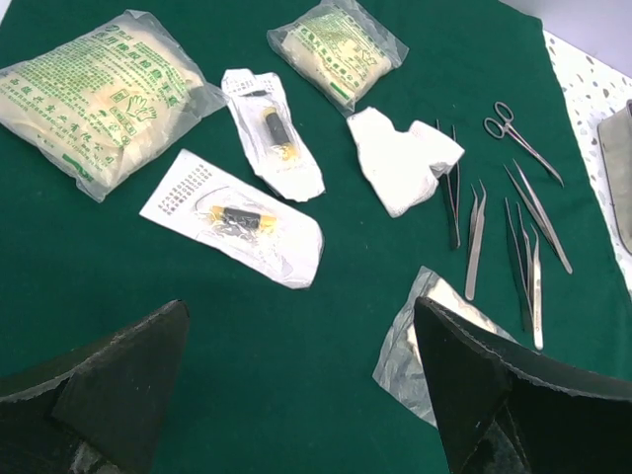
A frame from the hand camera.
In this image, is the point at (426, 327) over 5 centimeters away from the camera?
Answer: yes
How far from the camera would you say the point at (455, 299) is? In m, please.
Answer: That's 0.305 meters.
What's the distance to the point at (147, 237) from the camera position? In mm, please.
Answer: I'd estimate 225 millimeters.
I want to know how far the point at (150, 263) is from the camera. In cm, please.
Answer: Its depth is about 22.1 centimeters.
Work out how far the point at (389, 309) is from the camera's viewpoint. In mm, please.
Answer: I'd say 281 millimeters.
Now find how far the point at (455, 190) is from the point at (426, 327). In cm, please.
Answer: 25.3 centimeters or so.
